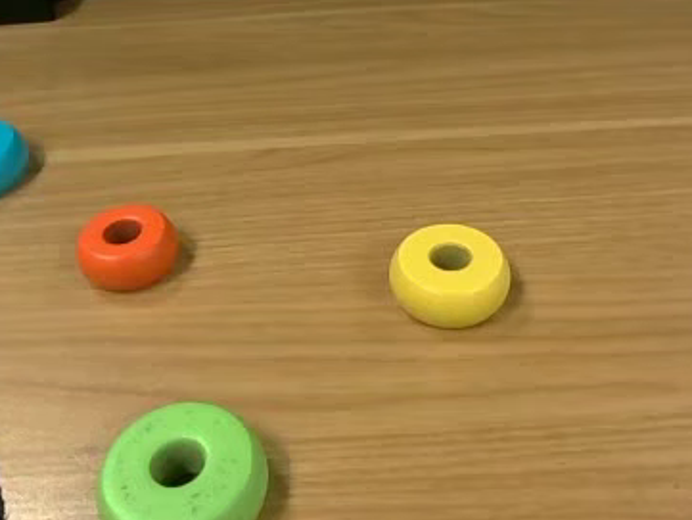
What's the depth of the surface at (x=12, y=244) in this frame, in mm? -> From the viewpoint of this photo, the surface at (x=12, y=244) is 356 mm away.
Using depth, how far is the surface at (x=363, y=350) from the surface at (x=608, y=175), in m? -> Going straight from the surface at (x=363, y=350) to the surface at (x=608, y=175) covers 0.169 m.
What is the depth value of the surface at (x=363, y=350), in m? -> The distance between the lens and the surface at (x=363, y=350) is 0.296 m.
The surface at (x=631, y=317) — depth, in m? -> Along the camera's viewing axis, the surface at (x=631, y=317) is 0.302 m out.
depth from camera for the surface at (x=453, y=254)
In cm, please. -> From where the picture was taken, the surface at (x=453, y=254) is about 31.2 cm away.
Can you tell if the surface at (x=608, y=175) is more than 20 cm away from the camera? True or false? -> true
